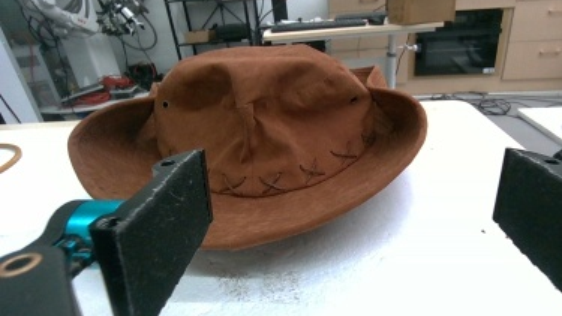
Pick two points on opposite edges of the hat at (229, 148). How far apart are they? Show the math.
Physical size ≈ 25.1 cm
Endpoints: (84, 185), (417, 102)
Size in pixels = √((417 - 84)² + (185 - 102)²) = 343 px
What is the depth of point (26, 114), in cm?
202.9
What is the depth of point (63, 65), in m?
2.683
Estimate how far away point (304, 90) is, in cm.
28.7
